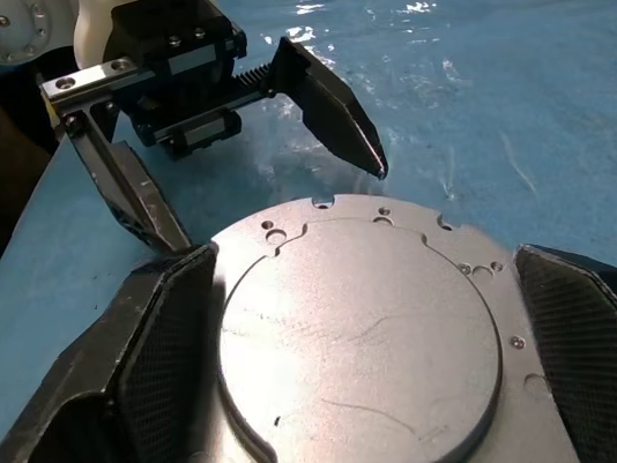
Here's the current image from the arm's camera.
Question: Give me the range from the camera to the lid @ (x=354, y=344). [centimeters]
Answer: 8.3 centimeters

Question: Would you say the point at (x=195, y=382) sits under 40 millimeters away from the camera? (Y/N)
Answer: N

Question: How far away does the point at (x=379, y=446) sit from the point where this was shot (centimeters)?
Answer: 7.0 centimeters

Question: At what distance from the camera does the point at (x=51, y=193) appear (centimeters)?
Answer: 22.2 centimeters

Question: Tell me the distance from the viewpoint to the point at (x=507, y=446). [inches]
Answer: 2.9 inches

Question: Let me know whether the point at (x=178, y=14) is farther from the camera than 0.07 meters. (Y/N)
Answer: Y

